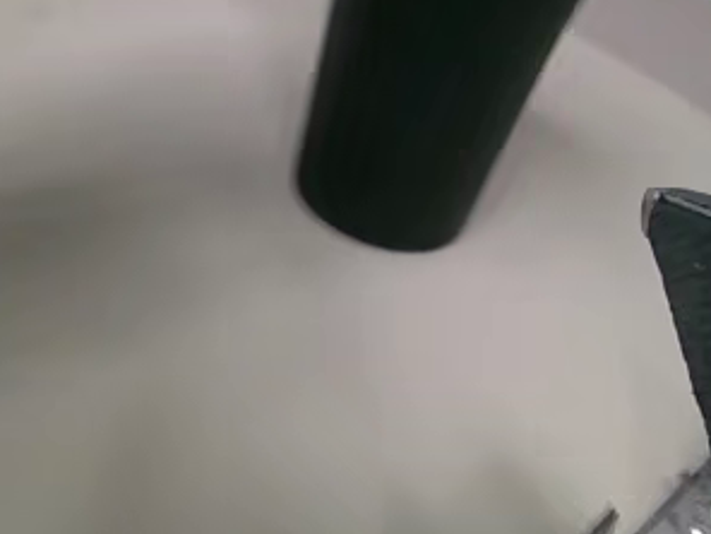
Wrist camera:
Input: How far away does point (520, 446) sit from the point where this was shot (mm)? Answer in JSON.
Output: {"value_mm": 239}
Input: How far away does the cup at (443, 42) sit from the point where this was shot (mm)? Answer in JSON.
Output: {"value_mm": 254}
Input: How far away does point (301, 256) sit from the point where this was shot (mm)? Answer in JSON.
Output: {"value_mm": 279}
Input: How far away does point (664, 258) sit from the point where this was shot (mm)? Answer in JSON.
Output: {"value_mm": 106}
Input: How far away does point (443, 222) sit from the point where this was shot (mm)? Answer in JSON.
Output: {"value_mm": 297}
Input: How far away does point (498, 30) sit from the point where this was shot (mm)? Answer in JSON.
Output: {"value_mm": 252}
